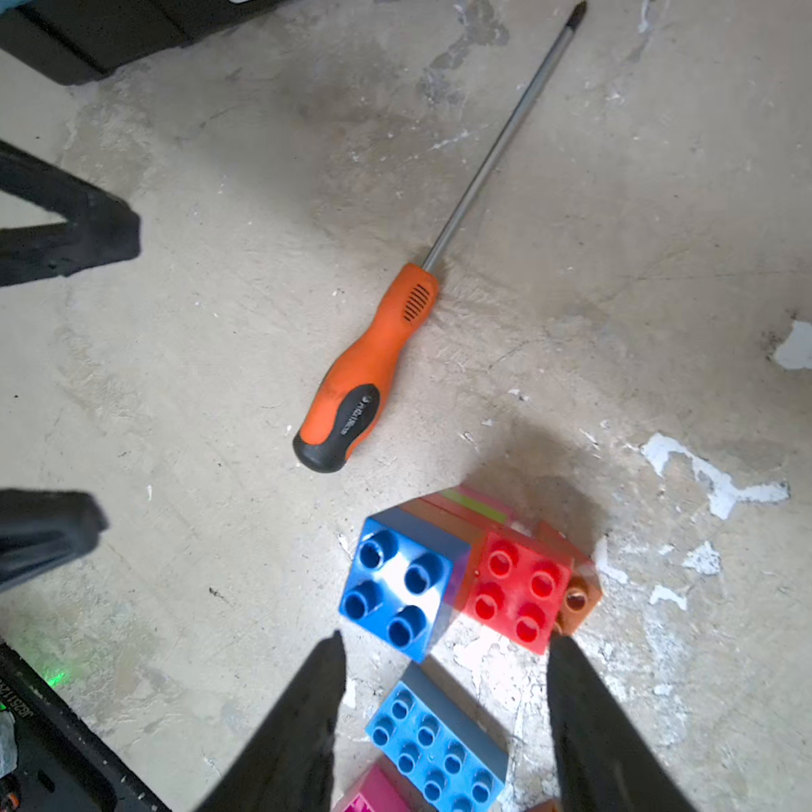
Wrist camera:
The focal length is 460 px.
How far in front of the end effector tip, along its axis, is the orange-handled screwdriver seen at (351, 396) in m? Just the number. 0.13
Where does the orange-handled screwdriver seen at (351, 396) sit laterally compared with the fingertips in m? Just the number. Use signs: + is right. -0.04
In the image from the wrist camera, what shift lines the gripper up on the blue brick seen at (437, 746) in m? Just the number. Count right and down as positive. [0.00, 0.14]
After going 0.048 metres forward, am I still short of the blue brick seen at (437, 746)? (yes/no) Yes
